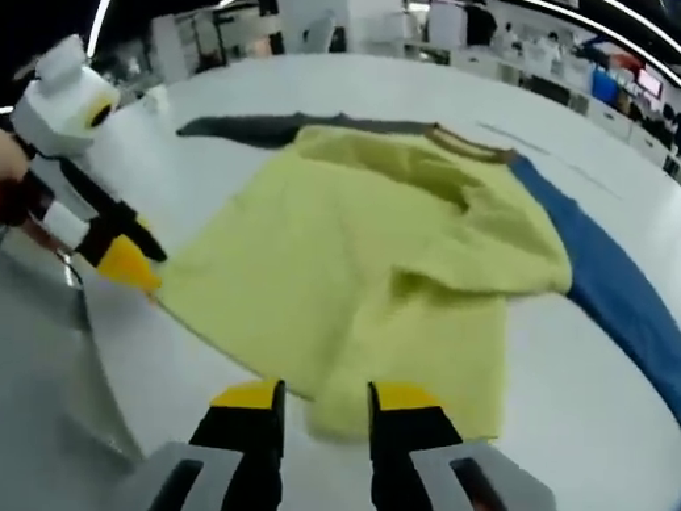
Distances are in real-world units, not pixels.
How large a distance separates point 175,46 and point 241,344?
716.7 centimetres

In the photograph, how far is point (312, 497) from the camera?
9.7 cm

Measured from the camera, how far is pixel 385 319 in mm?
163

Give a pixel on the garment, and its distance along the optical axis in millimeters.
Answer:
(370, 247), 206 millimeters

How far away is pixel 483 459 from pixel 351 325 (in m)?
0.113

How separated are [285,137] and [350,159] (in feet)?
0.392

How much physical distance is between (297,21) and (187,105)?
2.721 meters

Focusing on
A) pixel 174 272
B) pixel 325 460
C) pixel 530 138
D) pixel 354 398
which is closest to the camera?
pixel 325 460

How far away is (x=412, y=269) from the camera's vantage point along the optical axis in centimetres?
17.4

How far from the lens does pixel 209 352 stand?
15.3 centimetres

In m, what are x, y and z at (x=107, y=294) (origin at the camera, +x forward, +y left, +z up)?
(0.185, 0.209, -0.035)

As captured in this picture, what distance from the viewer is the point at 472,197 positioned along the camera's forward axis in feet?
0.710

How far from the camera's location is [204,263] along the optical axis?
0.664 ft

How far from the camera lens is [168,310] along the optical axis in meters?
0.173

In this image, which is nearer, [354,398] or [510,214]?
[354,398]

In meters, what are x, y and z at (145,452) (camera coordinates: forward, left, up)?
(0.103, 0.113, -0.117)

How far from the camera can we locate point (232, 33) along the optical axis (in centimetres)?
464.4

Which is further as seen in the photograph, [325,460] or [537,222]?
[537,222]
